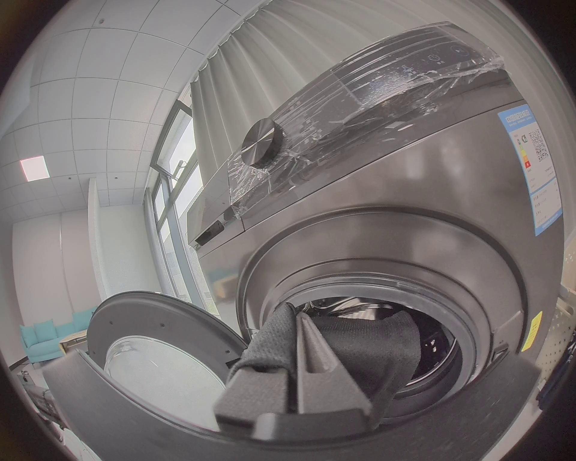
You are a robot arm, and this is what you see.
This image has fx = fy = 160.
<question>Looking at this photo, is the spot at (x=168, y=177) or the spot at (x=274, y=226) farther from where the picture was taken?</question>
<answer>I think the spot at (x=168, y=177).</answer>
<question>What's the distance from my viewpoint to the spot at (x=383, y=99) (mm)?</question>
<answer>Its depth is about 89 millimetres.</answer>
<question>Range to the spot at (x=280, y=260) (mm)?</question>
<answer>196 millimetres.</answer>
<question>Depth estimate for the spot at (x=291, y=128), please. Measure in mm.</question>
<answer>Close to 144 millimetres.</answer>
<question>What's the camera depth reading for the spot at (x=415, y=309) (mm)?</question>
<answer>It's about 108 millimetres away.</answer>
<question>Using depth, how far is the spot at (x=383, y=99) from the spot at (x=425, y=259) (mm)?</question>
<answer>Roughly 138 millimetres in a straight line.</answer>
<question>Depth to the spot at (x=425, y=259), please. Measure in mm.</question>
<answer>108 millimetres, roughly.</answer>
